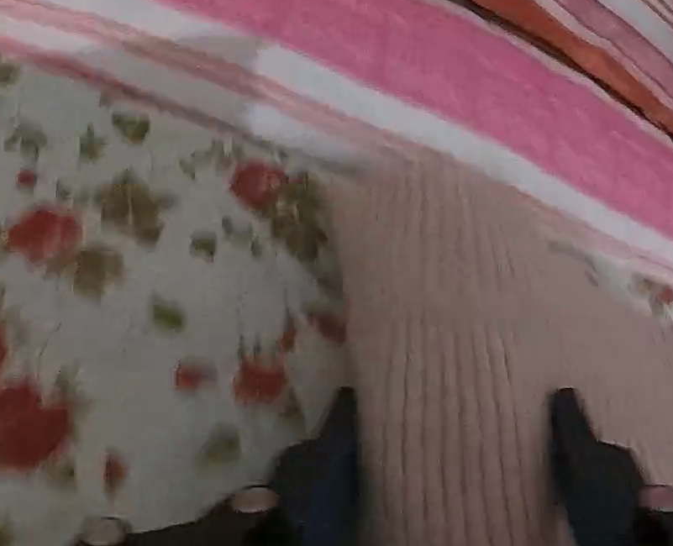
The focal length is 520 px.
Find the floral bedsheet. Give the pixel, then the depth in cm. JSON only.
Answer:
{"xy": [44, 224], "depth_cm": 12.0}

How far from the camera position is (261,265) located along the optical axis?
14.1cm

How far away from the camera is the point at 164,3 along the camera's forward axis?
156 millimetres

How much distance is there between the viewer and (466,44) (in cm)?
19.8

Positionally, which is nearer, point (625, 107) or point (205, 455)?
point (205, 455)

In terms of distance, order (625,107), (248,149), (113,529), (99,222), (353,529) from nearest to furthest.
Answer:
(113,529), (353,529), (99,222), (248,149), (625,107)

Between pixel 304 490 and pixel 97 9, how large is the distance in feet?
0.525

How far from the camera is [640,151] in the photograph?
0.222 meters

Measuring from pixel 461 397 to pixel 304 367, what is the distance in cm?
4.3

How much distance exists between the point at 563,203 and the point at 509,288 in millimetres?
89

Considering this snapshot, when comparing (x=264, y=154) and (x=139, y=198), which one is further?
(x=264, y=154)

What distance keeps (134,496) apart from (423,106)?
0.156 metres

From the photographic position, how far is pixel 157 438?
0.108 meters

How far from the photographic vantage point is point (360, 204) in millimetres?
151

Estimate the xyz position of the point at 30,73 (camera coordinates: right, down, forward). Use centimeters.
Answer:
(-10.0, -6.0, 13.4)

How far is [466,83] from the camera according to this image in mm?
192

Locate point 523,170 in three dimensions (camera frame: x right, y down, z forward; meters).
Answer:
(0.072, -0.041, 0.191)

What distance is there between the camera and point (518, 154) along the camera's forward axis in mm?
192
